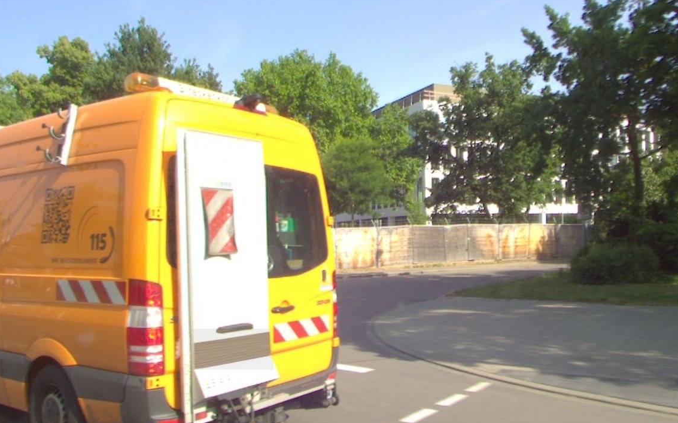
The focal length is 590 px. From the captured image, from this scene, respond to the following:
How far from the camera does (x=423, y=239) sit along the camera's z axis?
33.2 meters

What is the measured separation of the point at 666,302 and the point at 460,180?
23.5m

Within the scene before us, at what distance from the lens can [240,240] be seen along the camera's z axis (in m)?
3.89

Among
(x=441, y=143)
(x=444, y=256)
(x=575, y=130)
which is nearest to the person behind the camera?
(x=575, y=130)

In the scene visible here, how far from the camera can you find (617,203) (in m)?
22.4

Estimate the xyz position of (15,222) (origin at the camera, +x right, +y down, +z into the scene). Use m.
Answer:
(-2.54, 0.09, 4.84)

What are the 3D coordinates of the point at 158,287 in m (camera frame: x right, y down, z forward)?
(-1.05, 0.43, 3.51)

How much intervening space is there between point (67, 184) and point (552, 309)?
11.2 m

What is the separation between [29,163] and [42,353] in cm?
145

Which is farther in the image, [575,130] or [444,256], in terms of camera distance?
[444,256]

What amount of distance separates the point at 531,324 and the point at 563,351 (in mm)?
2613

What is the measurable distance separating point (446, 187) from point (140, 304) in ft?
116

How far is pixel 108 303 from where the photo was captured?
3848 millimetres

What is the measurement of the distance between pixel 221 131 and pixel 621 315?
10.3 meters

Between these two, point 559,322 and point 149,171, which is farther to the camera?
point 559,322

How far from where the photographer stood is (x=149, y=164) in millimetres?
3816

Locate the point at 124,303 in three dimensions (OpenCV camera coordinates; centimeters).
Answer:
(-134, 56, 376)

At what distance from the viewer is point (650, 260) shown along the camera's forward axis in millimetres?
17255

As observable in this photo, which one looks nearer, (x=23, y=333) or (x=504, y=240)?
(x=23, y=333)

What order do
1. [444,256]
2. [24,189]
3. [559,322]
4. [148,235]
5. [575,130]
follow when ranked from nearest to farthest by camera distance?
[148,235]
[24,189]
[559,322]
[575,130]
[444,256]

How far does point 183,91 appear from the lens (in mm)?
4127

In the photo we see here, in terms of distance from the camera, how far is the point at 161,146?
3800 mm

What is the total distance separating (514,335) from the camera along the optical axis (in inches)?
375
